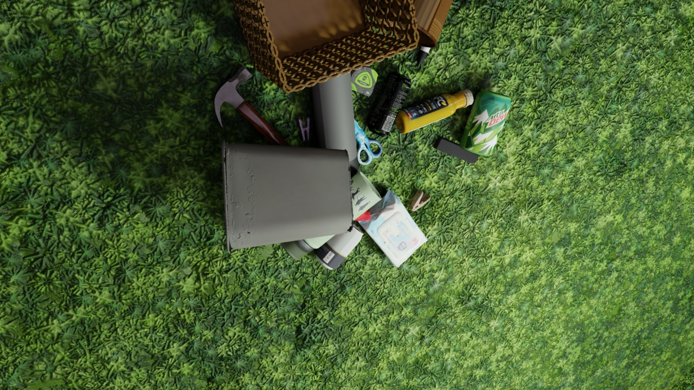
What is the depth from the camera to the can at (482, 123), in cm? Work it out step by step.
Edge pixels: (496, 93), (474, 153)
True span across the line of sight ≈ 15.3 cm
Apparent span = √((496 − 474)² + (153 − 93)²) = 64 px
Focal length ≈ 500 px
Distance from the camera = focal length × true span / apparent span = 500 × 15.3 / 64 = 119.5 cm
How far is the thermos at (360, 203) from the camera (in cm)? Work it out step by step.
Edge pixels: (291, 257), (370, 182)
True span across the line of sight ≈ 23.3 cm
Apparent span = √((370 − 291)² + (257 − 182)²) = 109 px
Distance from the camera = focal length × true span / apparent span = 500 × 23.3 / 109 = 106.9 cm
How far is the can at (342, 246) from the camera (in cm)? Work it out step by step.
Edge pixels: (322, 264), (358, 227)
True span across the line of sight ≈ 12.1 cm
Apparent span = √((358 − 322)² + (264 − 227)²) = 52 px
Distance from the camera = focal length × true span / apparent span = 500 × 12.1 / 52 = 116.3 cm
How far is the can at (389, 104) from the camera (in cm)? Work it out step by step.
Edge pixels: (403, 75), (374, 133)
True span across the line of sight ≈ 14.1 cm
Apparent span = √((403 − 374)² + (133 − 75)²) = 65 px
Distance from the camera = focal length × true span / apparent span = 500 × 14.1 / 65 = 108.5 cm
